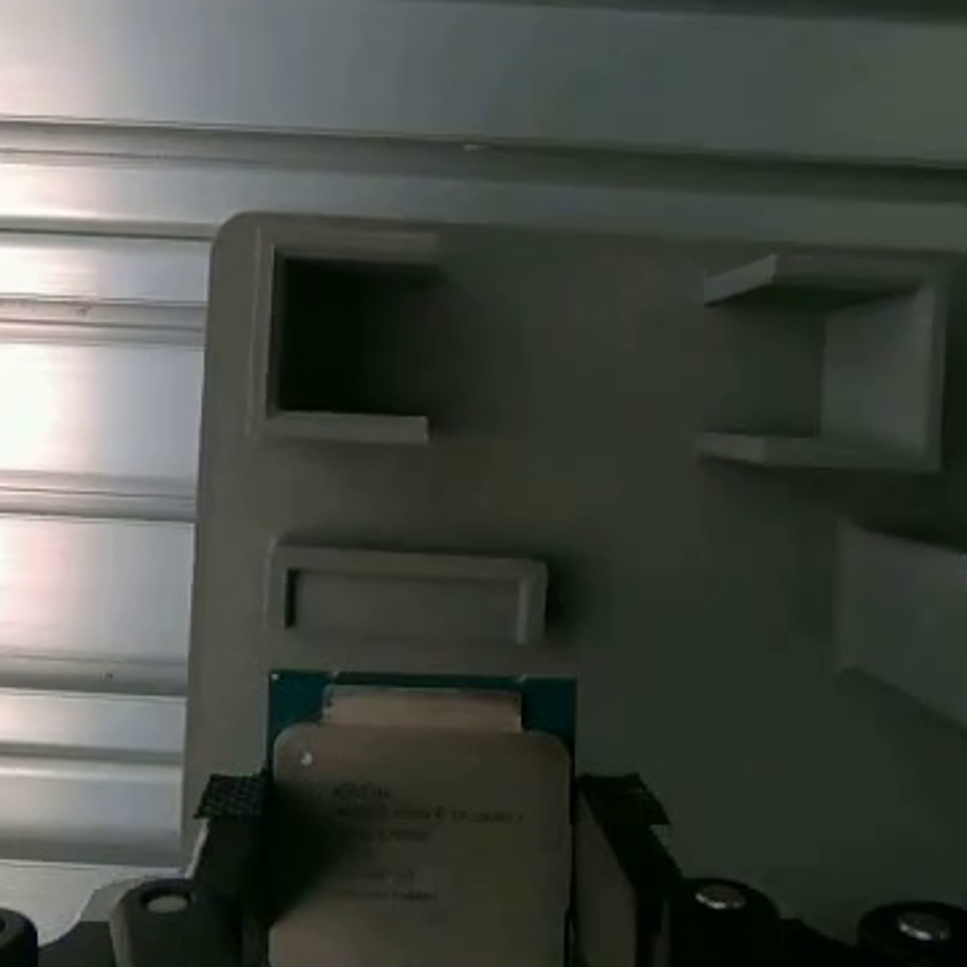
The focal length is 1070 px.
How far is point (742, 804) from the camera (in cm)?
23.3
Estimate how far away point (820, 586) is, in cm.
23.2
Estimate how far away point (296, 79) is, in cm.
23.6
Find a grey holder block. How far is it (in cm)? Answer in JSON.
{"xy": [882, 307], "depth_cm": 20.5}
